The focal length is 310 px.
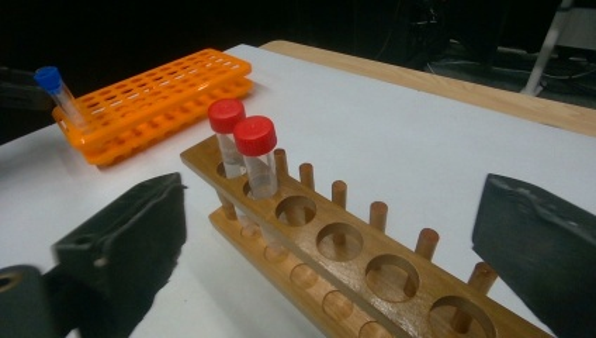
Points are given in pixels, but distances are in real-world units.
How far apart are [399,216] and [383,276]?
123mm

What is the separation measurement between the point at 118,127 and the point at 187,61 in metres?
0.18

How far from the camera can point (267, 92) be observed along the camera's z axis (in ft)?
1.53

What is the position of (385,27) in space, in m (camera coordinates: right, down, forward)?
(0.425, -0.679, 1.465)

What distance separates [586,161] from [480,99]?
0.16 m

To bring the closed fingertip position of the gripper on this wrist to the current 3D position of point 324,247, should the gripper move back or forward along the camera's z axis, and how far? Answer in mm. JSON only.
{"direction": "forward", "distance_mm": 53}

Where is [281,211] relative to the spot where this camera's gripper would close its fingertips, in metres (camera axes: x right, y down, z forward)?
(-0.018, 0.018, 0.063)

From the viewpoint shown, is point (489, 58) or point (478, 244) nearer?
point (478, 244)

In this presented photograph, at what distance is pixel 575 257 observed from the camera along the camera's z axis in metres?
0.06

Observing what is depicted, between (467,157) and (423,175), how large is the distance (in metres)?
0.05

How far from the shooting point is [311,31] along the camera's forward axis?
1.59 meters

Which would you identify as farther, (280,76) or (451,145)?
(280,76)

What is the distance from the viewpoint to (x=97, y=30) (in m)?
0.87

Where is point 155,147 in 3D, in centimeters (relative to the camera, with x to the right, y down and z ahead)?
(-18.0, -2.7, 38.6)

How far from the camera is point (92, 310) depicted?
59mm

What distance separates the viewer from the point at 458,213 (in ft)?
0.84

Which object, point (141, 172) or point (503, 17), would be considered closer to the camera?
point (141, 172)

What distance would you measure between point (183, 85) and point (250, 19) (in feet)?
3.86

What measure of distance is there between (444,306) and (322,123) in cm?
27.5

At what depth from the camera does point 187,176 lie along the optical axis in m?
0.34

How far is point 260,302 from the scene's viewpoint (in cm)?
22.0

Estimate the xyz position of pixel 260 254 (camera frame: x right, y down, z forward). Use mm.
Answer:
(-28, 65, 232)

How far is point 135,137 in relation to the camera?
0.37 meters

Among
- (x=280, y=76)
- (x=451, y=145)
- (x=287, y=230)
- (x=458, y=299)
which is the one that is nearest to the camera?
(x=458, y=299)

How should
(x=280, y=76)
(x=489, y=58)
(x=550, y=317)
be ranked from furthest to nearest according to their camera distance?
(x=489, y=58), (x=280, y=76), (x=550, y=317)

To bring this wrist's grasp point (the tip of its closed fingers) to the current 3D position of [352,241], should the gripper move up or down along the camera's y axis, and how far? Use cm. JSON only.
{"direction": "down", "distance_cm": 3.4}

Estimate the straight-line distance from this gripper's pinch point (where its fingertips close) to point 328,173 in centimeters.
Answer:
20.2
